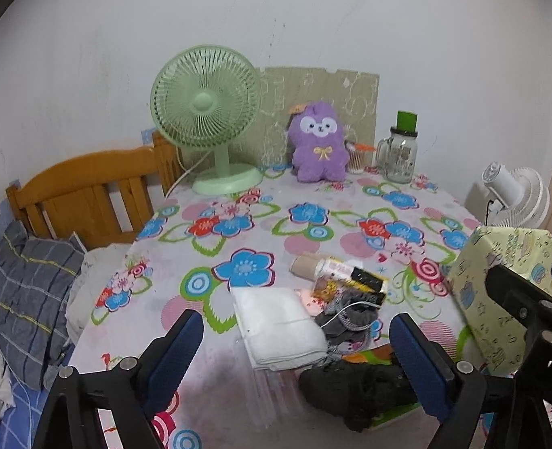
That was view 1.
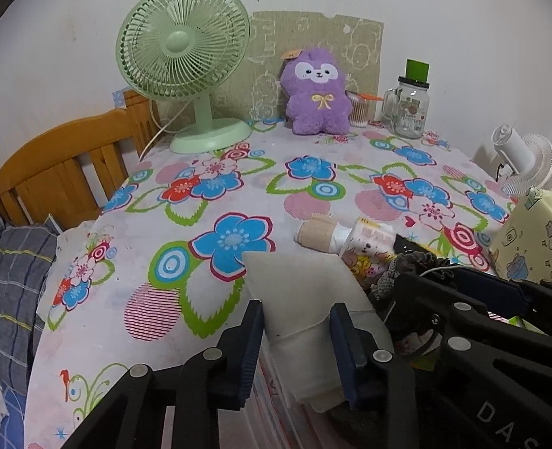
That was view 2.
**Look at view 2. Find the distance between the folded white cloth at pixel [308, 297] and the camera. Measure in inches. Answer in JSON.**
{"result_in": 4.9}

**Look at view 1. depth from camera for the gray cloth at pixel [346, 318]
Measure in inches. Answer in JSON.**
{"result_in": 7.8}

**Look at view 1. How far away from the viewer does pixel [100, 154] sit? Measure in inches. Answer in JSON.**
{"result_in": 24.1}

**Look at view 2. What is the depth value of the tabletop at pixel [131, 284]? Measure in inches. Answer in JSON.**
{"result_in": 8.0}

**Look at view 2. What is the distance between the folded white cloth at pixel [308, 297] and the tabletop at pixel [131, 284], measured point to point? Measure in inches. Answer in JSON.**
{"result_in": 6.9}

